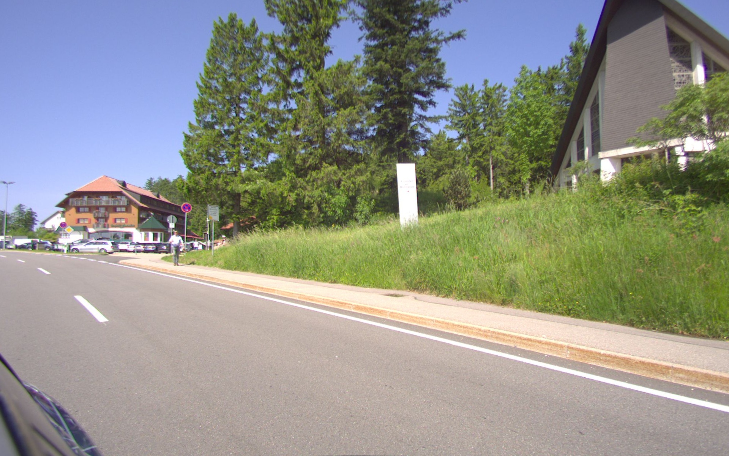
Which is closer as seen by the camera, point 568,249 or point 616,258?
point 616,258

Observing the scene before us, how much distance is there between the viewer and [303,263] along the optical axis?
1352 centimetres

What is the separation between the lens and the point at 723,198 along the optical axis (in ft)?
23.1

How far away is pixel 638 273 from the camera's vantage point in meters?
6.22

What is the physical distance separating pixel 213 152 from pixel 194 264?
414 inches

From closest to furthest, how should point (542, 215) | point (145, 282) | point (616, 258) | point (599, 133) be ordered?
point (616, 258), point (542, 215), point (145, 282), point (599, 133)

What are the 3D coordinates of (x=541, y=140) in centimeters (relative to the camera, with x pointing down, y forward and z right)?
(-597, 2710, 1307)

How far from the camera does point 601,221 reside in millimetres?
8248

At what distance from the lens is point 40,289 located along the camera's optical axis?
36.2ft

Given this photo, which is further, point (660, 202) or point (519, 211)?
point (519, 211)

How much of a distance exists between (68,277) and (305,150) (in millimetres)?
14720

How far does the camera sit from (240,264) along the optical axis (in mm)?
16738

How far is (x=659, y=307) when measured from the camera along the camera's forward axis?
590 cm

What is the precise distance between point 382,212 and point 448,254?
17.7 meters

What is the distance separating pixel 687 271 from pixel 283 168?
930 inches

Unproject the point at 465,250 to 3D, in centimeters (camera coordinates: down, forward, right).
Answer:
(58, 963, 272)

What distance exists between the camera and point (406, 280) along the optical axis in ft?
33.7

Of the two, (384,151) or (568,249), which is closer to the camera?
(568,249)

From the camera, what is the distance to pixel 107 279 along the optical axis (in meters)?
13.9

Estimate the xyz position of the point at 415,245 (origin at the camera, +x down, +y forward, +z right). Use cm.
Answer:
(49, 1046, 157)

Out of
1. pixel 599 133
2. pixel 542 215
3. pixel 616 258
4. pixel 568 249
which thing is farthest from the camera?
pixel 599 133

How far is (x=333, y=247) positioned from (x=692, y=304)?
10.5 meters

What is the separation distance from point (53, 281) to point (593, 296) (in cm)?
1619
